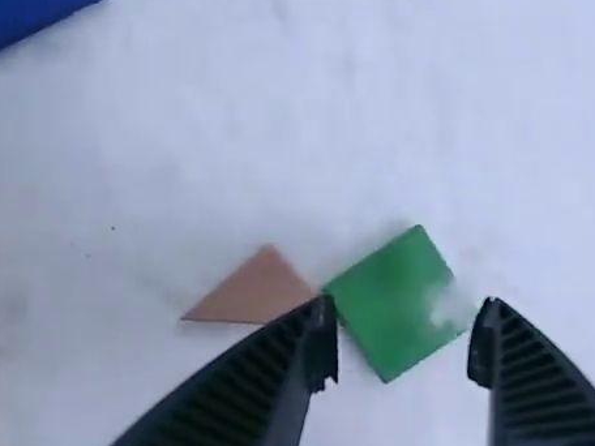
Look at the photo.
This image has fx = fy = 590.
Along the camera's viewing axis, the green square is 18 cm out.
The real-world width of the green square is close to 4 cm.
Measured from the camera, the tan triangle is 18 cm away.
As the crow flies, the tan triangle located at (x=255, y=287) to the green square located at (x=394, y=300) is 4 cm.
